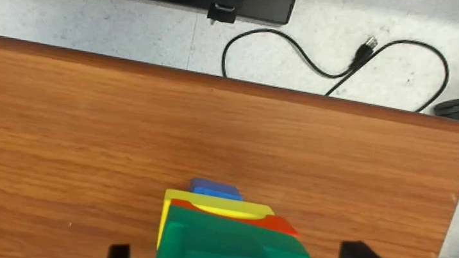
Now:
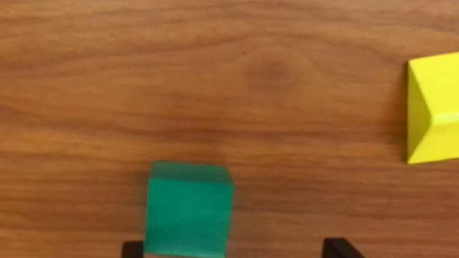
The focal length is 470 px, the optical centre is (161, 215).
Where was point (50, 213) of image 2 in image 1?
out of view
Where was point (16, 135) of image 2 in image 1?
out of view
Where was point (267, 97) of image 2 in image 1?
out of view
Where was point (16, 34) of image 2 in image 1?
out of view
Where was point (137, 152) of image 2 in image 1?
out of view
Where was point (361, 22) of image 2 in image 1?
out of view
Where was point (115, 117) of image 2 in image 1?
out of view
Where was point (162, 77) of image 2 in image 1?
out of view
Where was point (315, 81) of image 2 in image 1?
out of view
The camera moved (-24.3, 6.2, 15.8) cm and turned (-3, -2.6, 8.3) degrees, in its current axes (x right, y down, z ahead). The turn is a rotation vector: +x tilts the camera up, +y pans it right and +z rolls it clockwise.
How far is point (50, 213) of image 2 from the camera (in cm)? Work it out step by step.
Match in image 1: out of view, so can't triangulate
Depth by eye ≈ 21.1 cm
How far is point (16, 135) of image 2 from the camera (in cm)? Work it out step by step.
Match in image 1: out of view, so can't triangulate
Depth by eye ≈ 20.1 cm
